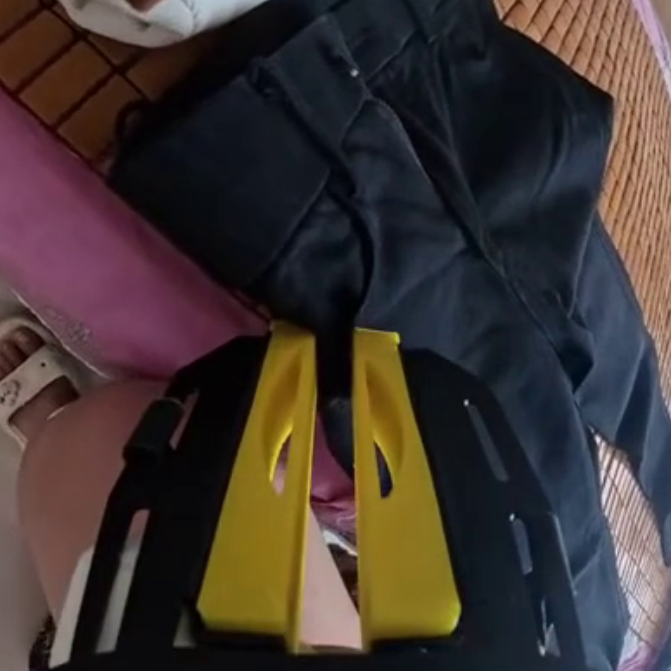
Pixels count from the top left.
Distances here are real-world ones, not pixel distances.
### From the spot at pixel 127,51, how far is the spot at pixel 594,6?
78.4 centimeters.

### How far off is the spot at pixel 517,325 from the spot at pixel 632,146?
54.0 centimeters.

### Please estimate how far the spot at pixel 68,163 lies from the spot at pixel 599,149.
45.2 centimeters.

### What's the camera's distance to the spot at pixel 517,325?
38.2 centimeters.

